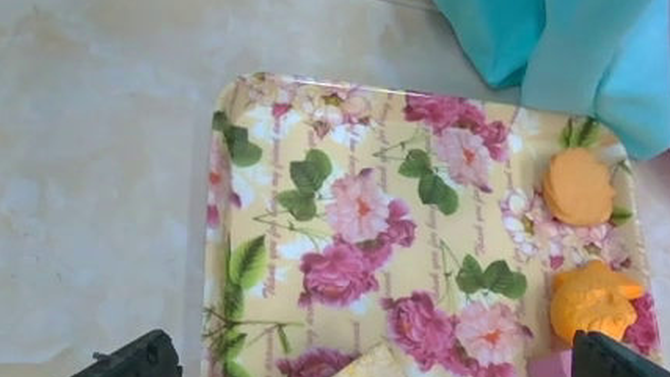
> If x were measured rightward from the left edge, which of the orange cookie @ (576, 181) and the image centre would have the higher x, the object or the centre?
the object
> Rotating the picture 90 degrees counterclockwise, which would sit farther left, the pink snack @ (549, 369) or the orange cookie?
the orange cookie
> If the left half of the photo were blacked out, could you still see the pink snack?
yes
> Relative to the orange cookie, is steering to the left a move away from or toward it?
away from
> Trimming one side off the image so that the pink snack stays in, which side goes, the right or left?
left
